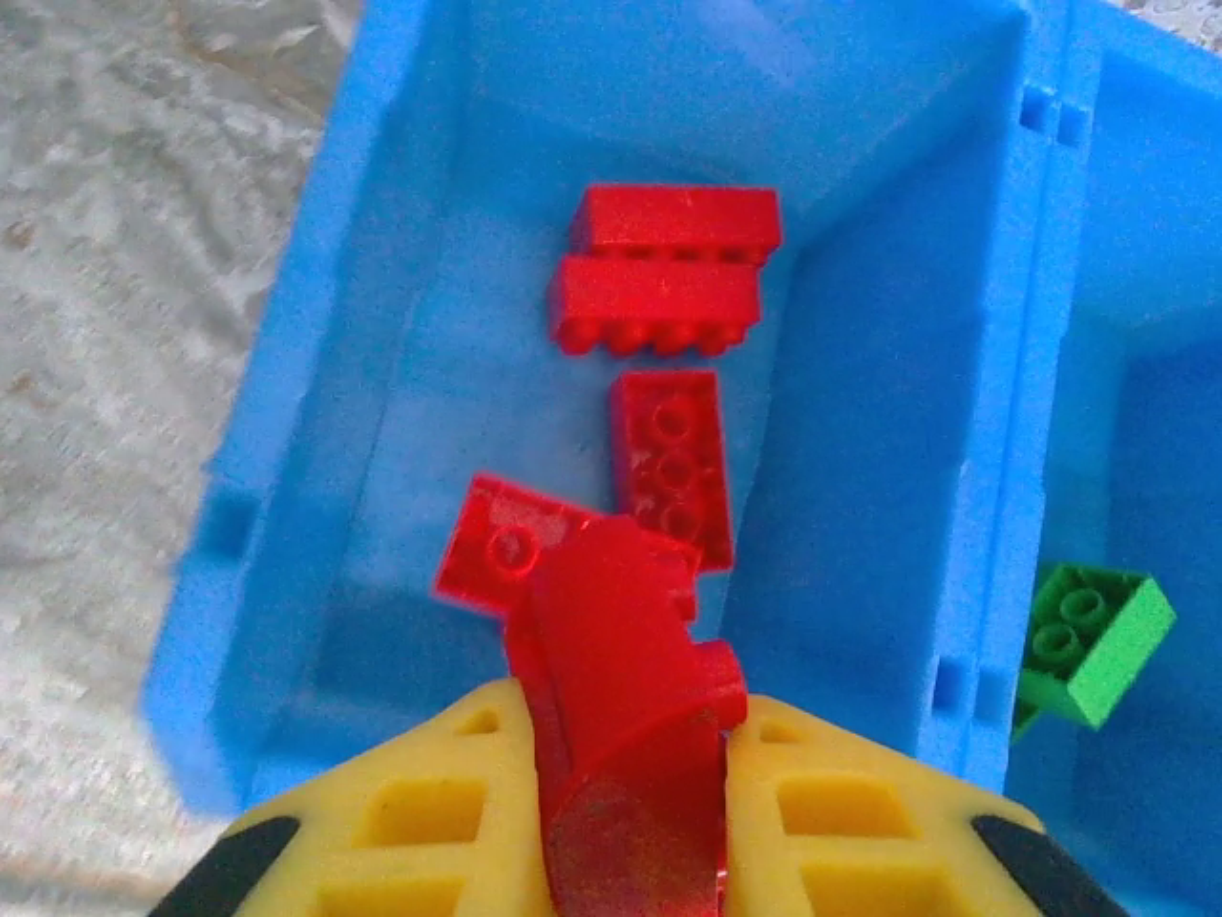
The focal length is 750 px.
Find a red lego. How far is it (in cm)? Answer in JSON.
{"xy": [669, 449], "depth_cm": 23.4}
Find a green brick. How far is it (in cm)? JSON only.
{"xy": [1100, 621], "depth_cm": 23.7}
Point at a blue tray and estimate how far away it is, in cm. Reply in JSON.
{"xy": [990, 172], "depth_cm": 17.8}
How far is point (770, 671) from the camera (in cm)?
21.6
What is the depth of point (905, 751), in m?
0.154
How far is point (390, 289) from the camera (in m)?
0.196
